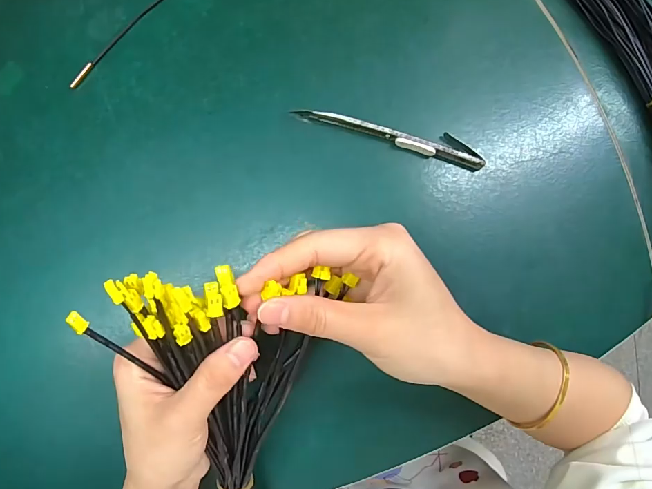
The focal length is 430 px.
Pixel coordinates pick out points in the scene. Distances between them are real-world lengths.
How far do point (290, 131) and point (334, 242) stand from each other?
12.8 centimetres

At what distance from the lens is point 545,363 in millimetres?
222

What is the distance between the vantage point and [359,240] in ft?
0.627

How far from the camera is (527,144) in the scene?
297mm

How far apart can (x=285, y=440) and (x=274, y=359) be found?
100 mm

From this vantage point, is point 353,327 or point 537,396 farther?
point 537,396

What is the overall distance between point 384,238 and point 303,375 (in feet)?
0.425

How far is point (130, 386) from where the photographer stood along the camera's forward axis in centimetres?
18.9

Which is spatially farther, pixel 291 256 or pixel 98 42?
pixel 98 42

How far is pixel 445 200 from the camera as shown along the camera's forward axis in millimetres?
288

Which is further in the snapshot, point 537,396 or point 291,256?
point 537,396

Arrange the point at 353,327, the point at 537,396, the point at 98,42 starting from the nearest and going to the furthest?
the point at 353,327, the point at 537,396, the point at 98,42

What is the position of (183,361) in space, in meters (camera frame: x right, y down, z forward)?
(-0.066, 0.055, 0.187)

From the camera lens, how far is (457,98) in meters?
0.297

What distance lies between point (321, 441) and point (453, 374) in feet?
0.434

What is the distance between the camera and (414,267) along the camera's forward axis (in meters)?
0.192

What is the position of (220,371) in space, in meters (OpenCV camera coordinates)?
(-0.047, 0.059, 0.187)

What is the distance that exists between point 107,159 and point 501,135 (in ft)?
0.964

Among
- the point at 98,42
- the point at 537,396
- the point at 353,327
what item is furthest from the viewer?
the point at 98,42

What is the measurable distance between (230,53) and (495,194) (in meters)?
0.216

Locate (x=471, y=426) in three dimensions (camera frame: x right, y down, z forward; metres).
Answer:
(0.118, 0.130, 0.289)

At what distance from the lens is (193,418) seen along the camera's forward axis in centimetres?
18.3

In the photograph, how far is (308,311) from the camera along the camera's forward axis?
0.609ft
